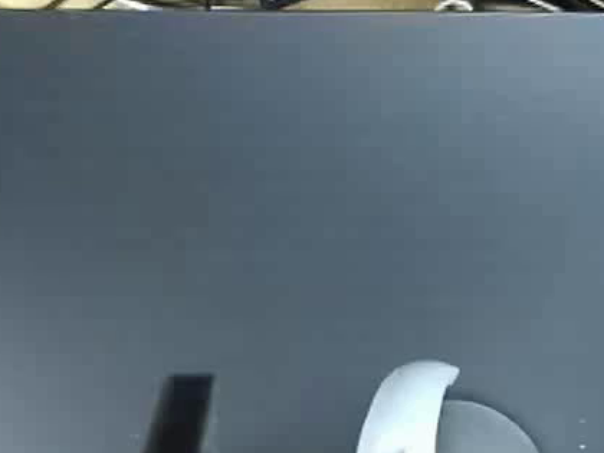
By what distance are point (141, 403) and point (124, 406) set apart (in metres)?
0.010

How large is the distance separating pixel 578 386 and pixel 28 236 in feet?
1.010

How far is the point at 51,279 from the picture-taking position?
0.587 metres

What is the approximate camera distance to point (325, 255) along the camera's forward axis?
1.806ft

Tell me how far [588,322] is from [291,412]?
0.161 m

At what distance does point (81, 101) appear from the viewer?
58.2 cm

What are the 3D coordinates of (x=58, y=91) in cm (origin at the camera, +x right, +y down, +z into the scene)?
(-13.3, -7.3, 58.5)

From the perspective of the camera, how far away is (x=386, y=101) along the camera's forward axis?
0.543m

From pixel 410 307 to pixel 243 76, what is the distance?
0.488ft

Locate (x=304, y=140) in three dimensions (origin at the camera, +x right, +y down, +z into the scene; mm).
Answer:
(1, -44, 553)

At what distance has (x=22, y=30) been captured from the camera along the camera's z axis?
58.9 centimetres

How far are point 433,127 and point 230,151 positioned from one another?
107 millimetres

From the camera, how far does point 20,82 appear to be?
59.0cm

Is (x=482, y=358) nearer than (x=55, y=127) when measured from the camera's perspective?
Yes

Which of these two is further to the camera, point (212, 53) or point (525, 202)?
point (212, 53)

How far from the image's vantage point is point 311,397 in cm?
55.4

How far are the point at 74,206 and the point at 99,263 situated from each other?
0.114 ft

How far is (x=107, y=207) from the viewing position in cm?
57.9

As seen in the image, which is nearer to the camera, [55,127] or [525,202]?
[525,202]

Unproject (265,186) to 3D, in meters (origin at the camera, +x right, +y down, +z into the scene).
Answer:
(-0.019, -0.021, 0.558)

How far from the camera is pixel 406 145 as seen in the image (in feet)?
1.774
